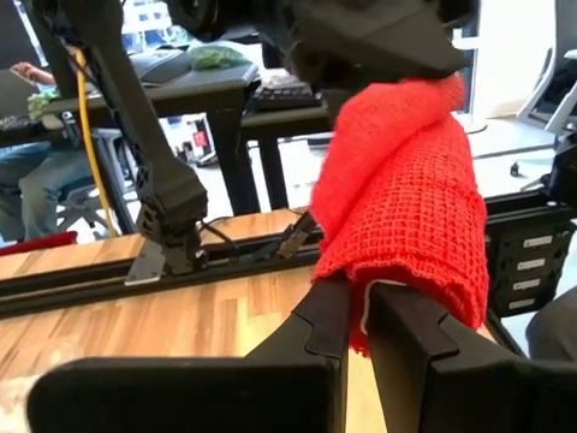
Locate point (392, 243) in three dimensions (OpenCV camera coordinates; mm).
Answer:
(25, 6, 91)

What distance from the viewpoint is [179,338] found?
0.491 m

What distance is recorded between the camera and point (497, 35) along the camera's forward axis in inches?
110.34

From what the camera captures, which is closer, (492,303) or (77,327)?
(77,327)

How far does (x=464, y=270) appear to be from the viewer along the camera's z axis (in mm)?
89

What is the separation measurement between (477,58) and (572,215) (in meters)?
2.809

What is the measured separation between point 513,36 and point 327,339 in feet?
11.465

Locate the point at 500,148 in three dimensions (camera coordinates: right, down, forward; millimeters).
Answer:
(1471, -471, 2592)

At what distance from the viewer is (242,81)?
33.62 inches

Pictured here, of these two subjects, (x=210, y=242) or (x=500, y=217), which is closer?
(x=500, y=217)

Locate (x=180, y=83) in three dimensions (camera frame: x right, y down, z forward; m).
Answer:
(-0.240, -0.299, 0.893)

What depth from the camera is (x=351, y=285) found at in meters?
0.092

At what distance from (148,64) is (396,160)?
1037 millimetres

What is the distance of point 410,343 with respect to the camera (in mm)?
63

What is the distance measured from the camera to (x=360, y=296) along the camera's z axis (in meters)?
0.093

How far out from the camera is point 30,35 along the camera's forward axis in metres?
2.705

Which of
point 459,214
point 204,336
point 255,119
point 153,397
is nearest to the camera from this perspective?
point 153,397

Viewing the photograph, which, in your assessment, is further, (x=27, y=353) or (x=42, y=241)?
(x=42, y=241)

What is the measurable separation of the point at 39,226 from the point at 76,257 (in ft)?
5.441

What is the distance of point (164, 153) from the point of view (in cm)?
50.6

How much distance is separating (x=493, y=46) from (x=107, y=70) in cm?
316.5

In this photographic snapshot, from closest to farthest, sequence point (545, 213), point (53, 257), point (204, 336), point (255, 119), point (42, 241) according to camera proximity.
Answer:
point (204, 336)
point (545, 213)
point (53, 257)
point (255, 119)
point (42, 241)

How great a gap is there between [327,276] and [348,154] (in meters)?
0.053
